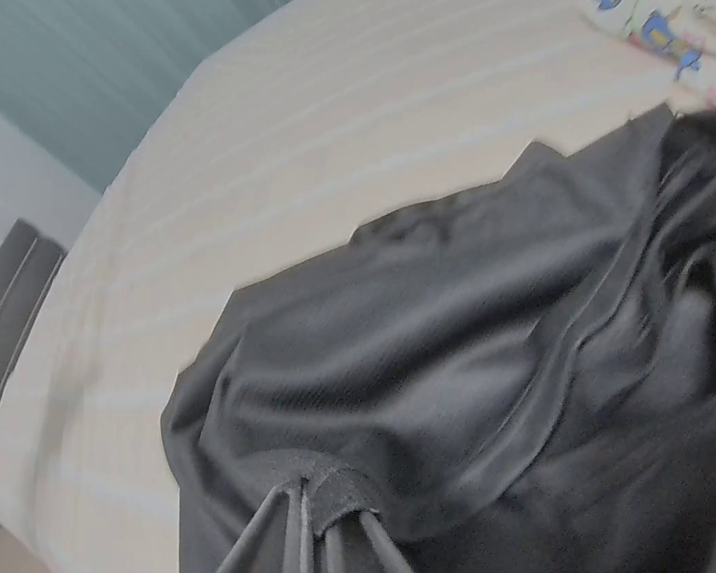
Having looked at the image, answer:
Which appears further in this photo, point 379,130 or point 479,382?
point 379,130

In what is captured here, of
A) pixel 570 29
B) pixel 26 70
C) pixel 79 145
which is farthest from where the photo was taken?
pixel 79 145

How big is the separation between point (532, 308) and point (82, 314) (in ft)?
1.678

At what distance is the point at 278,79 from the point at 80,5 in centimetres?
154.6

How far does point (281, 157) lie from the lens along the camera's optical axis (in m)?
0.339

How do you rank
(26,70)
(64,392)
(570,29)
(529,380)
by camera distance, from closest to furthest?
(529,380) < (570,29) < (64,392) < (26,70)

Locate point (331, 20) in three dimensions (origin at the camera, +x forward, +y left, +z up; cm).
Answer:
(55.5, 3.3, 47.8)

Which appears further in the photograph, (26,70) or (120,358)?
(26,70)

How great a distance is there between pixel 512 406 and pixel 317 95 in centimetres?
38.2

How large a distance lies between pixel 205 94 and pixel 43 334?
2.039ft

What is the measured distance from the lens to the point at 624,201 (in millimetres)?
132

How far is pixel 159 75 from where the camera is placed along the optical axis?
1408mm

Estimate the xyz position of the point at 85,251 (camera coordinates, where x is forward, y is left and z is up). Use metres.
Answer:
(0.553, 0.513, 0.073)

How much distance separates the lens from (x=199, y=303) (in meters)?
0.272

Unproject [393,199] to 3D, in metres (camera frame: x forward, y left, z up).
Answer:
(0.232, -0.024, 0.056)

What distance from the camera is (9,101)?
1.275 m

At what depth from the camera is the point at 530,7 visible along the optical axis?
0.292 meters

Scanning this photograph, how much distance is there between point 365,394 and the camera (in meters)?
0.131

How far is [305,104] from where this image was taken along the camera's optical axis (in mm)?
385

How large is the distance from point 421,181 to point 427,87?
120 millimetres

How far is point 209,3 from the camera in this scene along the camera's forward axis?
46.09 inches

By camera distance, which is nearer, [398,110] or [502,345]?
[502,345]

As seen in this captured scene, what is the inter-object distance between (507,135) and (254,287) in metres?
0.198
